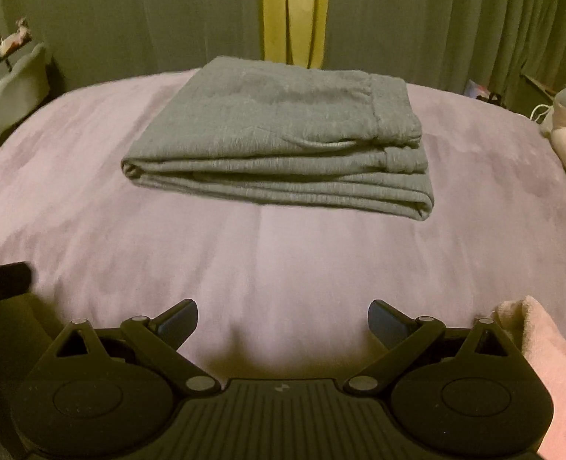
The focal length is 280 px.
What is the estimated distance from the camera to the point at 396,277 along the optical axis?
0.224m

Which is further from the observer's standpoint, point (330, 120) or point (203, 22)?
point (203, 22)

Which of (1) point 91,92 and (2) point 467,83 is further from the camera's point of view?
(2) point 467,83

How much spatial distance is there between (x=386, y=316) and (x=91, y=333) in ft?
0.375

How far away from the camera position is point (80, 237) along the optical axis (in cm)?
24.6

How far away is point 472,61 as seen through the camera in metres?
0.799

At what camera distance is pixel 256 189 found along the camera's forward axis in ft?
0.894

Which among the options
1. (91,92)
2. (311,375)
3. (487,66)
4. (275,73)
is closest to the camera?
(311,375)

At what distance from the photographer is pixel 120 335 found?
75mm

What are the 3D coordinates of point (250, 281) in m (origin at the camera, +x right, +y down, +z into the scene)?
(-0.028, 0.043, 0.226)

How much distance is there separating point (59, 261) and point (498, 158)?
1.978ft

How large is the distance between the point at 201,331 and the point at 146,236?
115mm

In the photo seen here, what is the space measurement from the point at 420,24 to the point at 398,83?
888mm

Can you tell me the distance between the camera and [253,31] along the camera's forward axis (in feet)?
2.804

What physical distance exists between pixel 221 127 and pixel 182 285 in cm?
17.8

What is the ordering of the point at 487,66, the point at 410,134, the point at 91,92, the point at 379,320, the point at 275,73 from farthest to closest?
the point at 487,66 → the point at 91,92 → the point at 275,73 → the point at 410,134 → the point at 379,320

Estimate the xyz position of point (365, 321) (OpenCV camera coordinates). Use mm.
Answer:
(66, 74, 204)

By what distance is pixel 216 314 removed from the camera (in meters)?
0.208

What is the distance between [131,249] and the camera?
241 millimetres

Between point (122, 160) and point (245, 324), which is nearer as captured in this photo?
point (245, 324)

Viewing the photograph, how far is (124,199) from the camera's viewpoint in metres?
0.275

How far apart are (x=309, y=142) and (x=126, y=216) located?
20.6 centimetres

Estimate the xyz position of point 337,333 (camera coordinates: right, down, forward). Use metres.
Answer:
(0.043, 0.080, 0.199)
